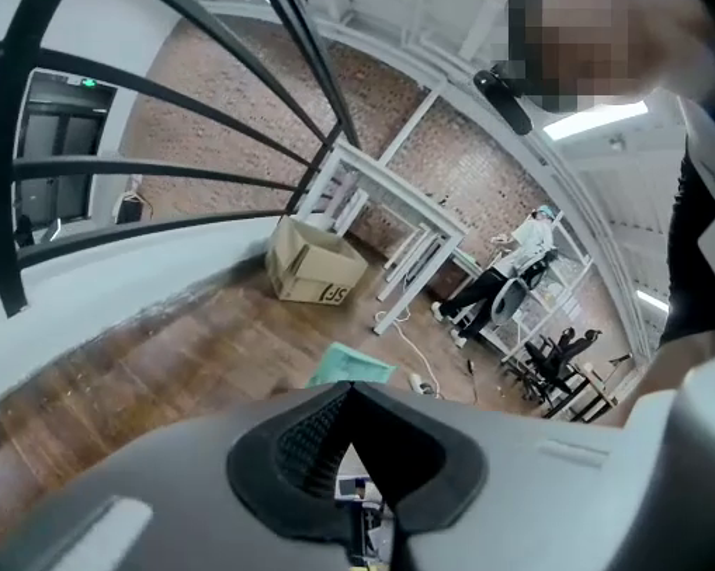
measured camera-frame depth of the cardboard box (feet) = 3.0
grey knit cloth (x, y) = not in view
